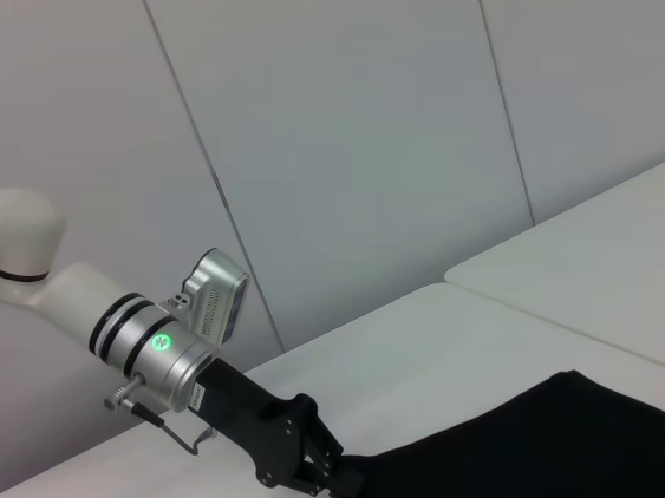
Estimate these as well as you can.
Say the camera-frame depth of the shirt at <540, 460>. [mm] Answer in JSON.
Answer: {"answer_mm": 507}
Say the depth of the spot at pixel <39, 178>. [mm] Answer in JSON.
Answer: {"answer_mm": 785}
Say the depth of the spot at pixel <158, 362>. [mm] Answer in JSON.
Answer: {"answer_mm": 525}
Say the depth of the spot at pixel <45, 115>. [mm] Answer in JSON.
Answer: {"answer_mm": 770}
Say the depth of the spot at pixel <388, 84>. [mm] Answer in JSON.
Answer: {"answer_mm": 874}
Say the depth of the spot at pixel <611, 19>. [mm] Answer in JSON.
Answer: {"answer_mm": 943}
